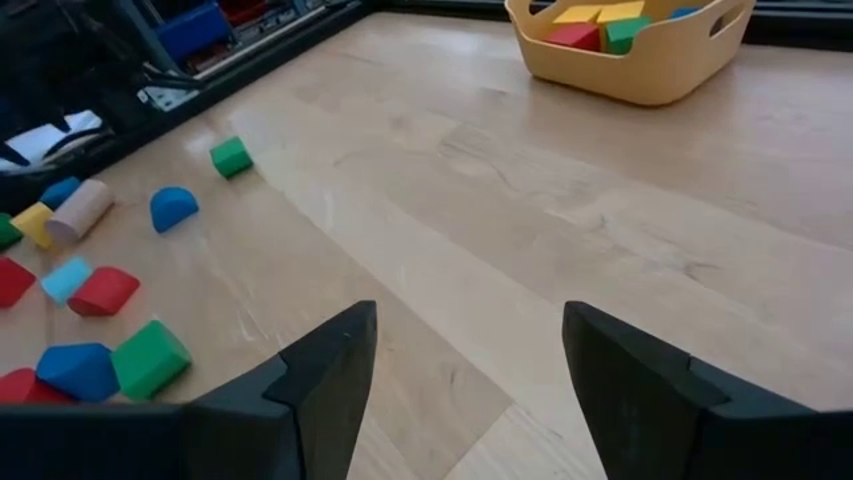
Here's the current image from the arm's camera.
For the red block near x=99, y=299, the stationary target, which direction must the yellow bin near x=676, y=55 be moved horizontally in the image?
left
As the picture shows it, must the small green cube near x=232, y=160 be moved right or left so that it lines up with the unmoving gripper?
right
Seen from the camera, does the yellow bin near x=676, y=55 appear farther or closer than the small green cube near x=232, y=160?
closer
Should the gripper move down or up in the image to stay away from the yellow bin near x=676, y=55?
down
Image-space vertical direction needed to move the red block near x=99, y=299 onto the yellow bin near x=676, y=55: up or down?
up
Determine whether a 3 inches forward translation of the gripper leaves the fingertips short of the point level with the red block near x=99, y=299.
yes
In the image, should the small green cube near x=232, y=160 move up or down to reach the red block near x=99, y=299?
down
